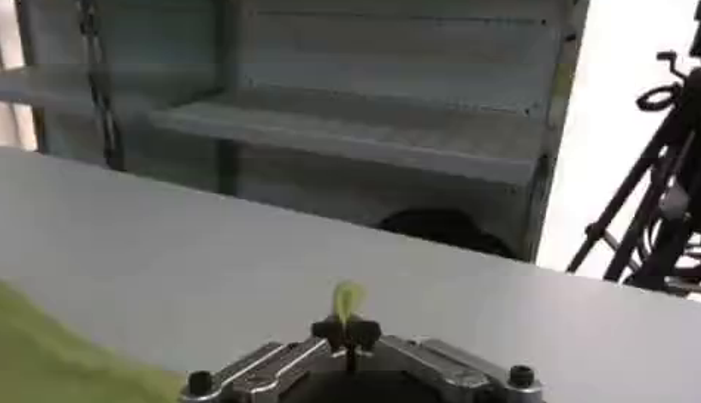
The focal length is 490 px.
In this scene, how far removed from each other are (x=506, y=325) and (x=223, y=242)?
0.259 metres

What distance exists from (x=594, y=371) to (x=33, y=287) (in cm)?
42.0

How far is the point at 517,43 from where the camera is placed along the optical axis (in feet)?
3.733

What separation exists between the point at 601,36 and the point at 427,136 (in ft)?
1.465

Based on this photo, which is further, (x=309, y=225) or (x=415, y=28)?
(x=415, y=28)

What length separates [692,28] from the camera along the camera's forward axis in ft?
3.438

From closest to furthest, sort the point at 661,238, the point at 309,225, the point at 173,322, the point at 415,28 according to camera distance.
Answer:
the point at 173,322 < the point at 309,225 < the point at 661,238 < the point at 415,28

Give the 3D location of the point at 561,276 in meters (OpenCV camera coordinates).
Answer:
(0.178, 0.064, 0.415)

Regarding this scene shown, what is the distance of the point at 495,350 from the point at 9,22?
2.656 metres

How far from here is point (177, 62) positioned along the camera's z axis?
1.274 m

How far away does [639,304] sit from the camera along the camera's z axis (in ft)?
1.253

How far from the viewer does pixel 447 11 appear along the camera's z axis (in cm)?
117.6

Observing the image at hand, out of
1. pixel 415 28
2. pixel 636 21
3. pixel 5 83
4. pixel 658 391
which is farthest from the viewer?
pixel 5 83

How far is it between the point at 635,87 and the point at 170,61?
3.608 feet

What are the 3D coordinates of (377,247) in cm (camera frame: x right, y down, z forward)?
(2.4, 4.3, 45.3)

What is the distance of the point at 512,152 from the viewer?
923 millimetres

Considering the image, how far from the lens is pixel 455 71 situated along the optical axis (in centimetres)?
121.5

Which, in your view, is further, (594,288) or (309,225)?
(309,225)

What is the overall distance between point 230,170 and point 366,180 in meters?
0.462

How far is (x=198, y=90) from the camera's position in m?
1.361

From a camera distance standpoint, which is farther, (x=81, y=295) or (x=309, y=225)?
(x=309, y=225)

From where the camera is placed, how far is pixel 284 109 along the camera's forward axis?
1.217 meters

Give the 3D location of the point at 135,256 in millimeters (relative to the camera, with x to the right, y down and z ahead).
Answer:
(-193, 49, 429)
